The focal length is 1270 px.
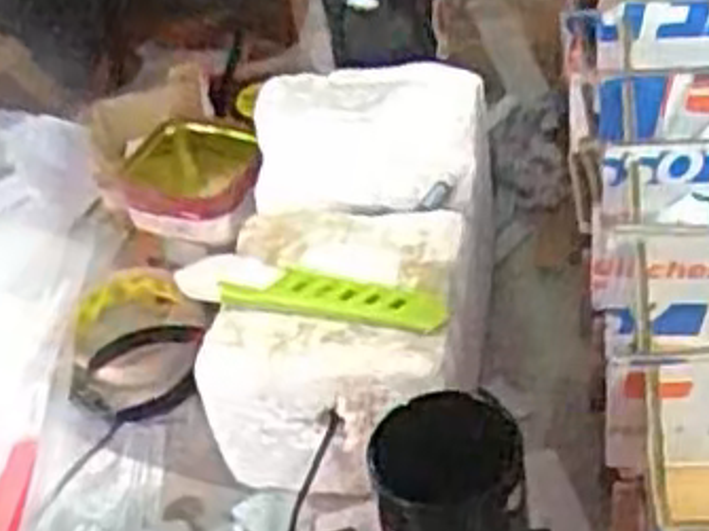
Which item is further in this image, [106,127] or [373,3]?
[106,127]

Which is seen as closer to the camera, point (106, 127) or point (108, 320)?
point (108, 320)

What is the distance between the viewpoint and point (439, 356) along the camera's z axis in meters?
0.702

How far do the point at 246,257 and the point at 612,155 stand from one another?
9.77 inches

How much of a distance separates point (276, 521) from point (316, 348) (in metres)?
0.119

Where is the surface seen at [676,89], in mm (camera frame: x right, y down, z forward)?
(169, -93, 657)

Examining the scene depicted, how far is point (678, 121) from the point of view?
0.672m

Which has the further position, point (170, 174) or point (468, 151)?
point (170, 174)

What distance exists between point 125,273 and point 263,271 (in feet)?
0.722

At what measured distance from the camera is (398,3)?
2.719 feet

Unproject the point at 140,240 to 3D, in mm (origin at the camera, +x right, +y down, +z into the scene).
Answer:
(-151, -18, 939)

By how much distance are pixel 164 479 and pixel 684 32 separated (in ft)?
1.362

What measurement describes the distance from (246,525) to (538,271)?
0.920ft

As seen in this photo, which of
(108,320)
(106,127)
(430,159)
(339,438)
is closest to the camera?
(339,438)

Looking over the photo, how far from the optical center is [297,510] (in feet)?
2.530

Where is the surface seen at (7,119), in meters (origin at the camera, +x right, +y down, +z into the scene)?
(-0.285, -0.121, 1.105)

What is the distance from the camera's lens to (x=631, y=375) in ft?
1.667

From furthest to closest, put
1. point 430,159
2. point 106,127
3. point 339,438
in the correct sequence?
point 106,127 > point 430,159 > point 339,438

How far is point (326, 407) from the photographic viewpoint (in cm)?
72.1

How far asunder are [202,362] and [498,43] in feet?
1.871

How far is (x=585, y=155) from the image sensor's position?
29.34 inches

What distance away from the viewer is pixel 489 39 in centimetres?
119.1

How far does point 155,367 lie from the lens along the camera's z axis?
85.0cm
